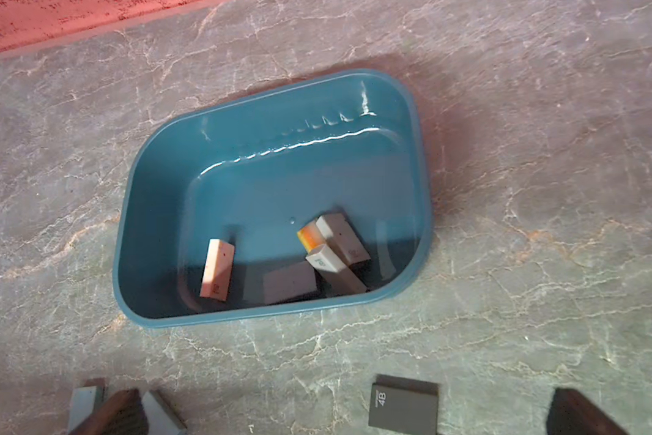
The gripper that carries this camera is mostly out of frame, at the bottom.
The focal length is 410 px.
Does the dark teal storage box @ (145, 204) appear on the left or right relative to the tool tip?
Left
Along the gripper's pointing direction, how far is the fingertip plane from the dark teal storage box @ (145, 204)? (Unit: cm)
24.3 cm
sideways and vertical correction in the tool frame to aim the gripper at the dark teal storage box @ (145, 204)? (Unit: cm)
Left: 17.2 cm; down: 8.4 cm
